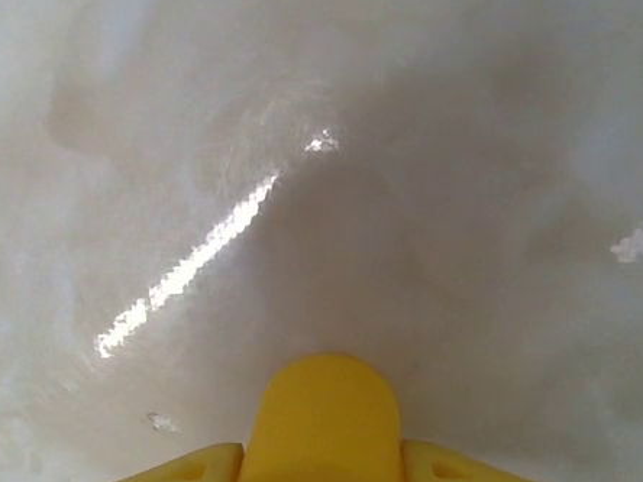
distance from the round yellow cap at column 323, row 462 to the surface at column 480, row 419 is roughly 0.035 meters
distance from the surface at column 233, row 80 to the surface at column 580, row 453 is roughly 0.082 meters
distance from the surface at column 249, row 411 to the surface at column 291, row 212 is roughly 0.040 meters
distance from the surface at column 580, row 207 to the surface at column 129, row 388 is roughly 0.083 meters
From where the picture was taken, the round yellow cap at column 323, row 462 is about 0.073 meters away.
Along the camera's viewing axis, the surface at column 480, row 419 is 0.095 meters out.
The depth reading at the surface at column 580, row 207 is 0.081 meters.
